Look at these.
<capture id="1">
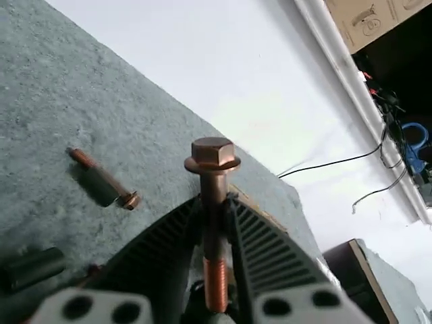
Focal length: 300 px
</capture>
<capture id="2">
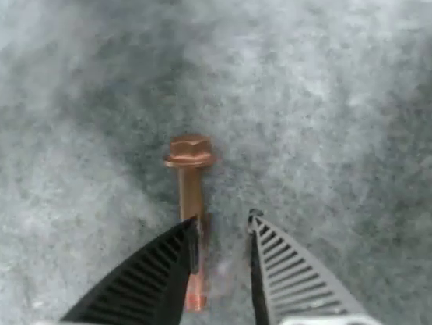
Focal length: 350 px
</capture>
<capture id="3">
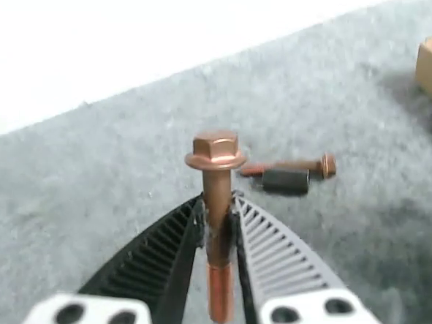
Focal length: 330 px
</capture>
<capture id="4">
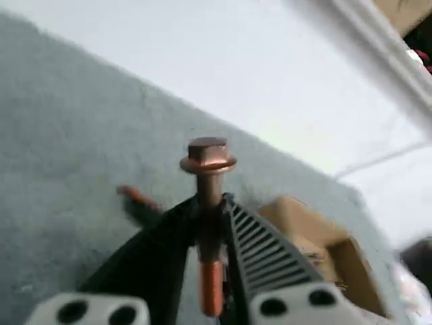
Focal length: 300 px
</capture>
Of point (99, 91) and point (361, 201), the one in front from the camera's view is point (99, 91).
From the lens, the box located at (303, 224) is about 0.41m away.
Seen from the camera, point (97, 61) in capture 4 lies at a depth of 0.41m.
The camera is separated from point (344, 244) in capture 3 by 0.21m.
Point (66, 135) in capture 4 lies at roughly 0.29m from the camera.
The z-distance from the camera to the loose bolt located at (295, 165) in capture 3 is 0.26m.
